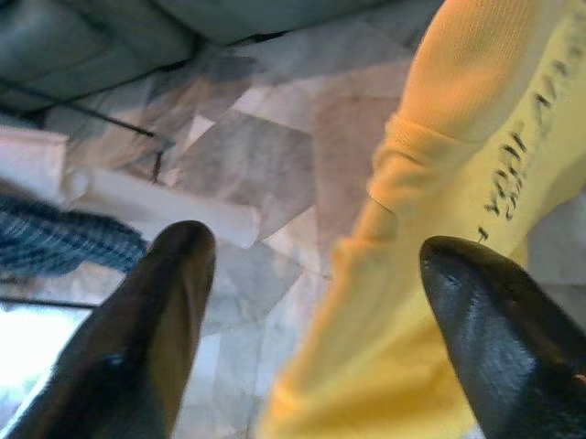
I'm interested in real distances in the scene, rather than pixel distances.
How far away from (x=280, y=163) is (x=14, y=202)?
61.1 cm

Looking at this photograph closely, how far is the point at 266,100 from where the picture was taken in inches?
41.59

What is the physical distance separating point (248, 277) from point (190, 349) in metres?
0.87

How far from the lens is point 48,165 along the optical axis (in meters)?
0.46

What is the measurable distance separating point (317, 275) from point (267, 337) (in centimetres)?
19.0

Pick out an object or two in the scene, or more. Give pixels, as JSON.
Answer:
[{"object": "yellow cloth", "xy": [439, 184]}]

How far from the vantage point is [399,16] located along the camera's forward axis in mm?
905

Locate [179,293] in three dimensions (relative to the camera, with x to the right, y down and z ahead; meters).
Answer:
(-0.023, 0.014, 0.072)

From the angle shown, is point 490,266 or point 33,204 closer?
point 490,266

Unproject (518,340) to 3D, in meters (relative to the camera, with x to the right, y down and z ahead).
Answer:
(0.037, 0.020, 0.060)

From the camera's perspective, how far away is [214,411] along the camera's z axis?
0.90m

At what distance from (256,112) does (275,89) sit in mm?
85

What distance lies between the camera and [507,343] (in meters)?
0.06

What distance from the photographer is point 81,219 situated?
51.6 centimetres

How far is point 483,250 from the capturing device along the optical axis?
0.272 ft

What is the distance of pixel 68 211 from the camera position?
506 mm

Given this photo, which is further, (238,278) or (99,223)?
(238,278)
